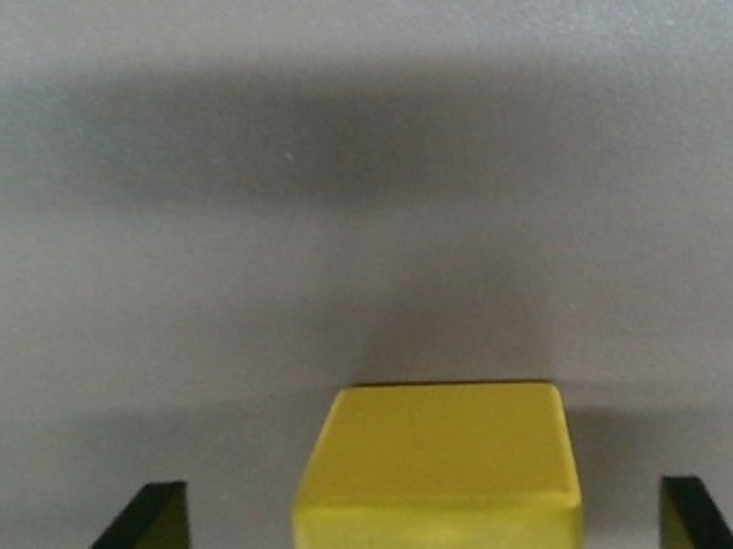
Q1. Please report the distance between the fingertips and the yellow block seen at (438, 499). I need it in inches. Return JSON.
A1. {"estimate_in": 1.0}

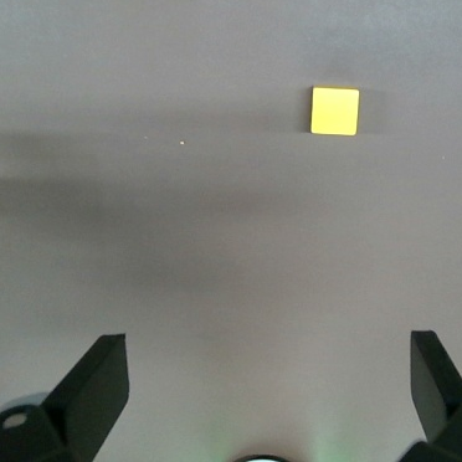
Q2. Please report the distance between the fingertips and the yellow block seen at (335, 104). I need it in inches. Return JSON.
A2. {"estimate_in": 15.0}

